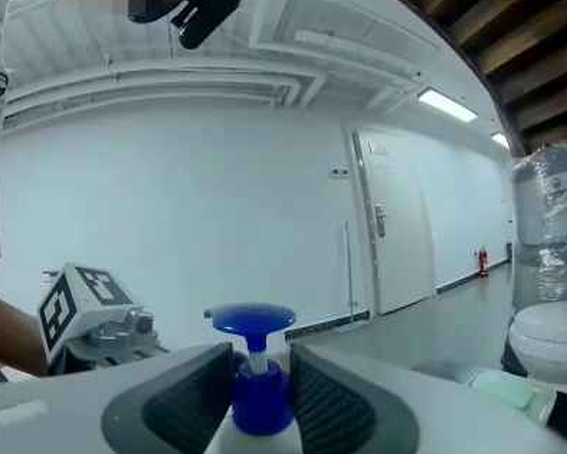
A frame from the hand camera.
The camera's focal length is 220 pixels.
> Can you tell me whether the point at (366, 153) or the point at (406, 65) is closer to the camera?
point at (406, 65)
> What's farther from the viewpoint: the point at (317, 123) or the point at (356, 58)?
point at (317, 123)
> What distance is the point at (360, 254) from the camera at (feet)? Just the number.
6.8
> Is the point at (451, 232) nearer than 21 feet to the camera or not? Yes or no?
yes
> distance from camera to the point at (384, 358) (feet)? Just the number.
4.2
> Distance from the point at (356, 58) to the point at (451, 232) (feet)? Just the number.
8.0
